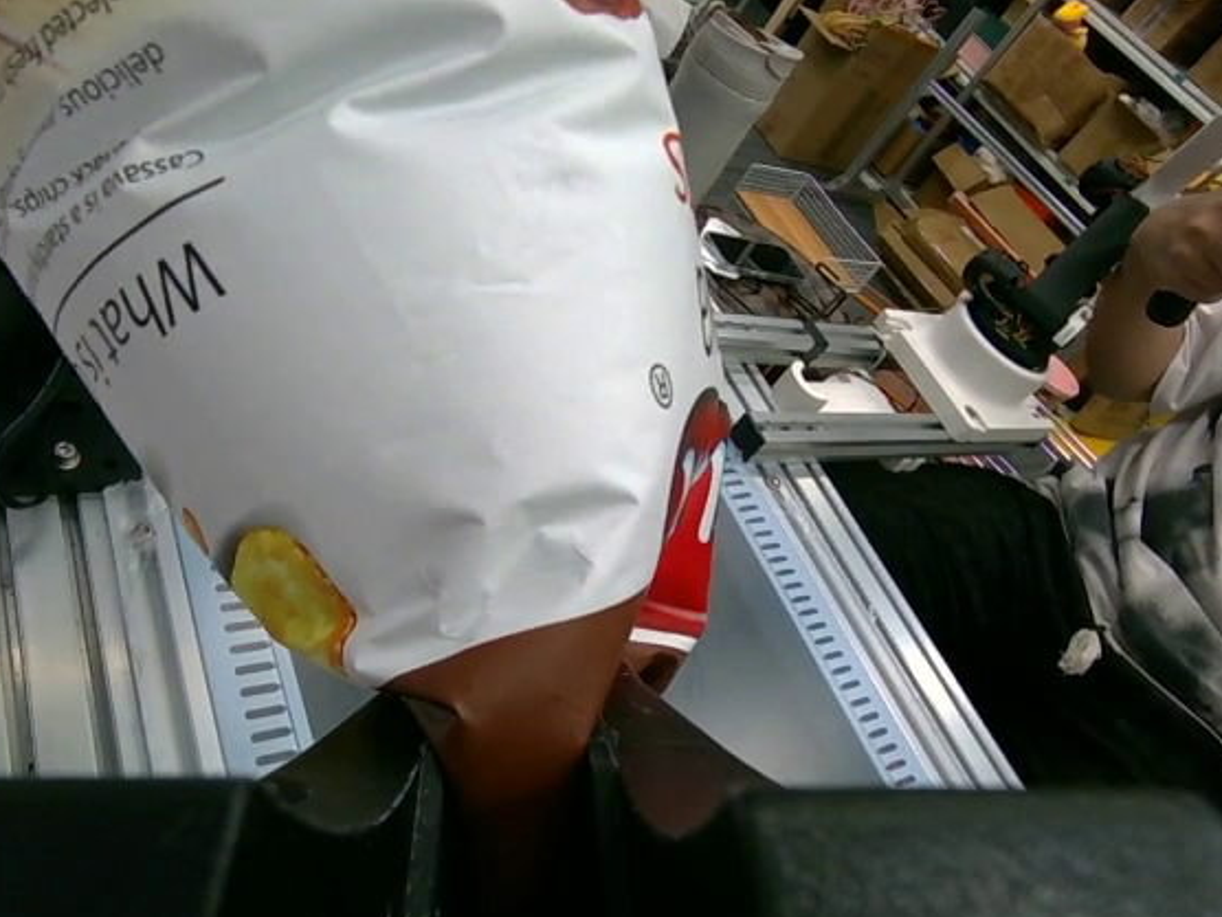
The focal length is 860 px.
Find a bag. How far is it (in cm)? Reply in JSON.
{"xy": [381, 311], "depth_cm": 8.4}
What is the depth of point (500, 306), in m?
0.086
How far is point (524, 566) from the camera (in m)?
0.086
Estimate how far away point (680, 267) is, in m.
0.100
